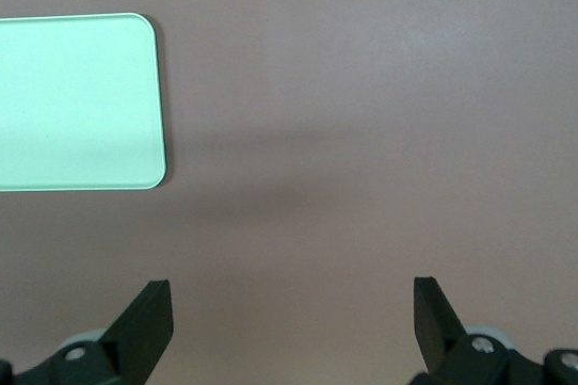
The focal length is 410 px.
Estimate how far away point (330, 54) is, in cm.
59.9
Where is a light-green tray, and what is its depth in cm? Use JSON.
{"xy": [69, 106], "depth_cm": 63.2}
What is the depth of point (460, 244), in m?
0.626
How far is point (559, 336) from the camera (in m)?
0.637
